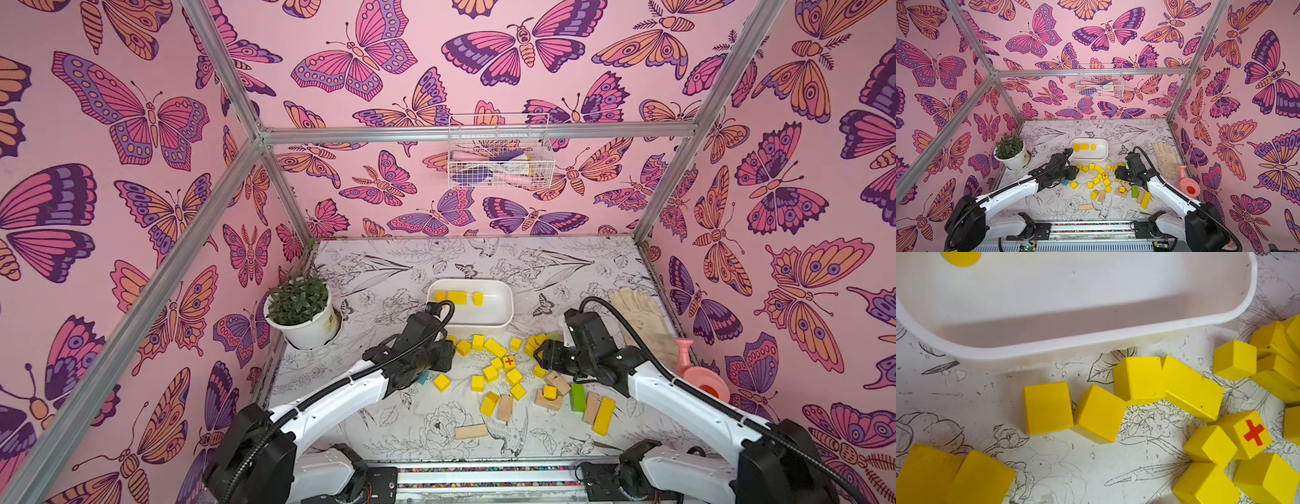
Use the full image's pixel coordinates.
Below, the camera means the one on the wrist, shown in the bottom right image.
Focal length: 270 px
quick q: the red-cross cube @ x=1248, y=433 under 0.1 m from the cam? Answer yes or no.
Answer:
No
From this vantage point, how far off is pixel x=911, y=445, in meters? Leave out the unit.
Answer:
0.172
What's the distance to the white tub @ x=1052, y=346 from the camera position, in meters? Leave out the unit.
Answer:
0.145
Pick the farther one: pixel x=955, y=470 or pixel x=950, y=386.
Answer:
pixel x=950, y=386
is pixel x=1203, y=426 further away than 0.42 m from cam
Answer yes or no.
Answer:
No
Which lies at a shorter distance from the camera: pixel x=1114, y=463 or pixel x=1205, y=264?
Answer:
pixel x=1114, y=463
Does pixel x=951, y=267 lie beyond 0.082 m of the camera? Answer yes or no.
Answer:
Yes
